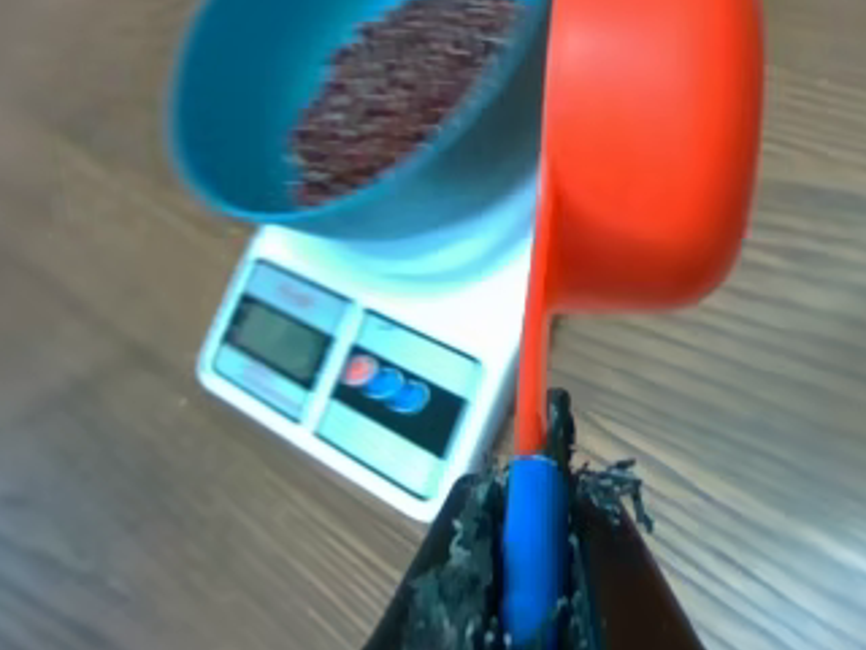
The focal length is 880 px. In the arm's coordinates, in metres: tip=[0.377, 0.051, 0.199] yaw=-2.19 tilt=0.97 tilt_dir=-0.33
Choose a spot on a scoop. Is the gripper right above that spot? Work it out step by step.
Scoop: at (650, 155)
Spot straight below the gripper: (827, 614)
Offset right in the picture: about 0.013 m (measured in the arm's xy plane; from this camera angle, the point appears left of the landing spot)
Offset up in the picture: about 0.041 m
Picture right, in the arm's axes = (cos(yaw), sin(yaw)) = (cos(-2.19), sin(-2.19)) = (-0.580, -0.814)
Picture up, in the arm's axes = (-sin(yaw), cos(yaw)) = (0.814, -0.580)
Move = offset right * picture right + offset up * picture up = 0.013 * (-0.580, -0.814) + 0.041 * (0.814, -0.580) = (0.026, -0.034) m
New position = tip + move = (0.377, 0.051) + (0.026, -0.034) = (0.403, 0.017) m
Distance to move = sqrt(0.026^2 + (-0.034)^2) = 0.043 m
Lined up (within 0.02 m)? 0.043 >= 0.02, so no
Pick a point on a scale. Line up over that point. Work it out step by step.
Scale: at (361, 345)
Spot straight below the gripper: (827, 614)
Offset right in the picture: about -0.172 m
Offset up in the picture: about 0.102 m
Picture right, in the arm's axes = (cos(yaw), sin(yaw)) = (cos(-2.19), sin(-2.19)) = (-0.580, -0.814)
Picture up, in the arm's axes = (-sin(yaw), cos(yaw)) = (0.814, -0.580)
Move = offset right * picture right + offset up * picture up = -0.172 * (-0.580, -0.814) + 0.102 * (0.814, -0.580) = (0.183, 0.081) m
New position = tip + move = (0.377, 0.051) + (0.183, 0.081) = (0.560, 0.132) m
Distance to move = sqrt(0.183^2 + 0.081^2) = 0.200 m
Already lined up (within 0.02 m)? 0.200 >= 0.02, so no
